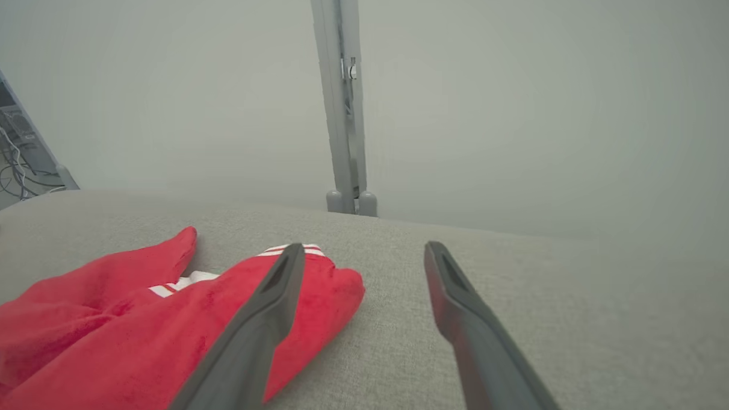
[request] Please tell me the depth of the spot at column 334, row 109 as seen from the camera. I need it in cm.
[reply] 55.7 cm.
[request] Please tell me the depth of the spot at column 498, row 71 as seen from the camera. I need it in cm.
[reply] 45.0 cm.
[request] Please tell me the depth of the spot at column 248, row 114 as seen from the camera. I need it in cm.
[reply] 60.7 cm.
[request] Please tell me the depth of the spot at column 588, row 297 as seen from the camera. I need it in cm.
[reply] 25.1 cm.
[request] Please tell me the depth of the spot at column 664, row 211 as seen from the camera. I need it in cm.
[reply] 48.8 cm.
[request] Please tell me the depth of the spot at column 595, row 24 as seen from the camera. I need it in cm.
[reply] 38.4 cm.
